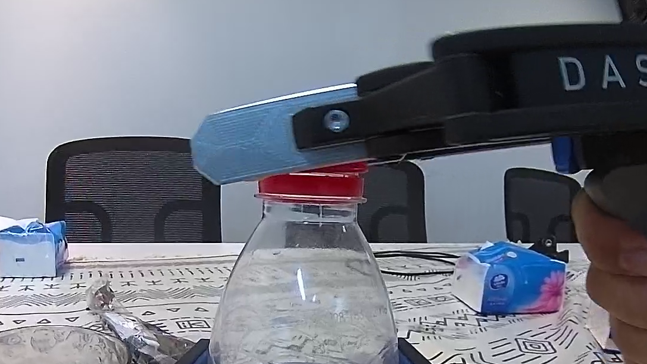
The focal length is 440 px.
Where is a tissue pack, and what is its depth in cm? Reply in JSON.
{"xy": [502, 278], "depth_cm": 53.3}
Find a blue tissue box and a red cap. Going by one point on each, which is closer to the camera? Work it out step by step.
Blue tissue box: pixel (35, 248), depth ≈ 58.3 cm
Red cap: pixel (343, 182), depth ≈ 11.5 cm
Depths: 11.5 < 58.3
Closer: red cap
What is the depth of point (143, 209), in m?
1.043
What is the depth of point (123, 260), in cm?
75.4
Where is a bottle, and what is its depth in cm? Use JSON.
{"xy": [303, 348], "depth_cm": 11.1}
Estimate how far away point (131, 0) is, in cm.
150.7
